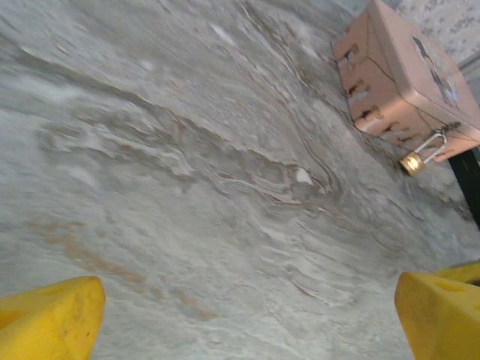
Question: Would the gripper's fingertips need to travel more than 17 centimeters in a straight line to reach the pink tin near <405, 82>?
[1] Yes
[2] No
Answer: 1

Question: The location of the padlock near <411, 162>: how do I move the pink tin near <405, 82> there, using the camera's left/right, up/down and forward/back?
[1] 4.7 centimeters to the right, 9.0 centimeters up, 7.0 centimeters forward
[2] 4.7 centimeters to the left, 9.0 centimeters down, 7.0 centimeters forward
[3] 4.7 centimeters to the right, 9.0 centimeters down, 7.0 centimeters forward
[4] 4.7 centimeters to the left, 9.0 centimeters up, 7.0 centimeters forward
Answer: 3

